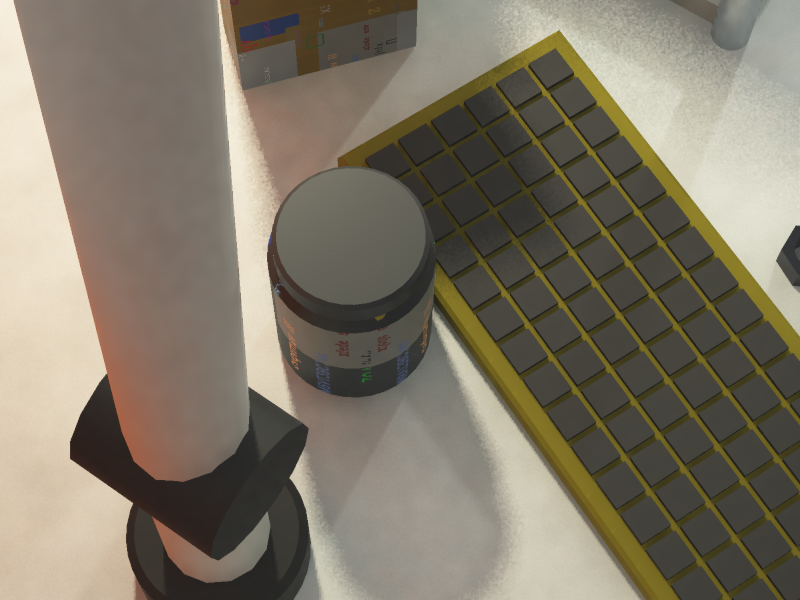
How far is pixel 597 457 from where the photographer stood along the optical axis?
843 mm

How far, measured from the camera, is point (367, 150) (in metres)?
0.90

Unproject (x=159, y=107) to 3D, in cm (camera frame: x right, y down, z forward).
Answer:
(-5.6, -4.5, 44.0)

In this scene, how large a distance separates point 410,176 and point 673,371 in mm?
155

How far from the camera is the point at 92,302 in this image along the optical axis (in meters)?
0.56

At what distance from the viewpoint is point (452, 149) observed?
90.4cm

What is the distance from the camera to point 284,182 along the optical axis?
2.993 feet

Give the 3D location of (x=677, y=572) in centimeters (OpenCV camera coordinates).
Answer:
(12.1, 11.9, 82.3)

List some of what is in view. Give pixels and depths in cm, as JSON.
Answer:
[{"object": "jar", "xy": [352, 280], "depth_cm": 77.7}]

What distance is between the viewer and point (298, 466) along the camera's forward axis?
2.815ft

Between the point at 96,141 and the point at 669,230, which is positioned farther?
the point at 669,230

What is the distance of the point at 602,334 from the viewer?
865 mm

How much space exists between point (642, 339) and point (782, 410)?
2.78 inches

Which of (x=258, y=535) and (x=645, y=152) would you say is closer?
(x=258, y=535)

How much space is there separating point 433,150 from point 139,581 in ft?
0.82

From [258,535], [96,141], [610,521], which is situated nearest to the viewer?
[96,141]

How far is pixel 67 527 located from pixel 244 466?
8.24 inches

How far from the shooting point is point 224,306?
561 millimetres
